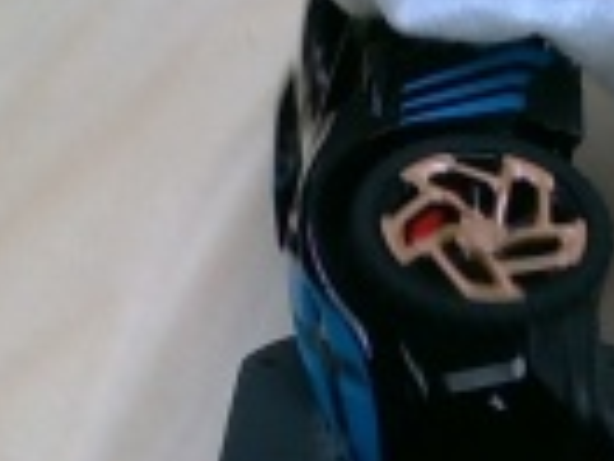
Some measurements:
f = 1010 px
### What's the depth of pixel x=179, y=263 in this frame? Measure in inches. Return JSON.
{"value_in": 7.1}

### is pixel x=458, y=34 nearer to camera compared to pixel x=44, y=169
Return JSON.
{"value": true}

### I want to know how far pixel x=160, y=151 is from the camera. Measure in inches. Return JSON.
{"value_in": 8.0}

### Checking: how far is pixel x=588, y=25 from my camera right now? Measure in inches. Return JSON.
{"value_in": 3.5}

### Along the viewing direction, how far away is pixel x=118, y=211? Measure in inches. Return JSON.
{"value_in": 7.6}

